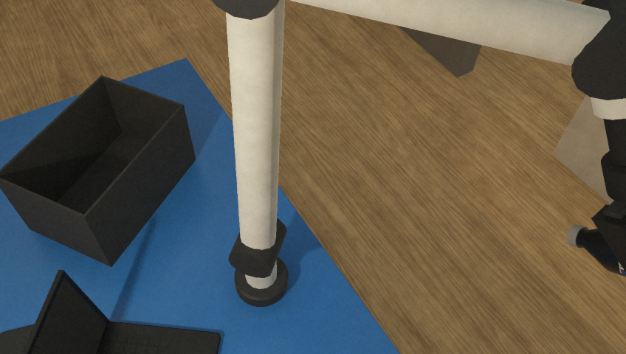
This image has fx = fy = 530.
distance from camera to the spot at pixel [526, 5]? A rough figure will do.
0.5 m
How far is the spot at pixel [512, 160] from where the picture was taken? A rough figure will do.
2.1 m
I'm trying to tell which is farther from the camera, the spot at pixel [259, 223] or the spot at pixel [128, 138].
the spot at pixel [128, 138]
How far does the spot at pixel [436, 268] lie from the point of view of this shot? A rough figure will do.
1.8 m
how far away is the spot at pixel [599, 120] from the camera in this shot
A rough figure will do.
1.9 m
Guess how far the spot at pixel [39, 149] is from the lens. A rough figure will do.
1.0 m
